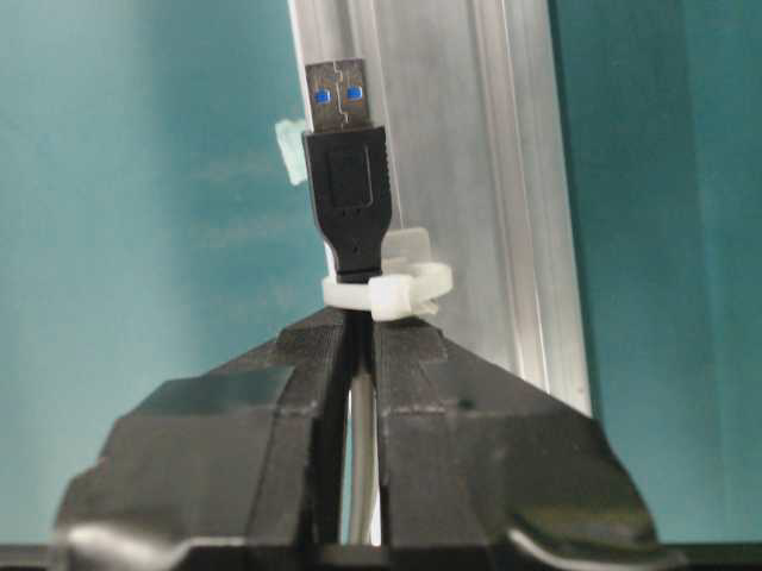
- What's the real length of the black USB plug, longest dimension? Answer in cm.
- 4.2 cm
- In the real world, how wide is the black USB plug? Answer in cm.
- 1.5 cm
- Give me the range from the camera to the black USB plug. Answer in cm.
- 14.6 cm
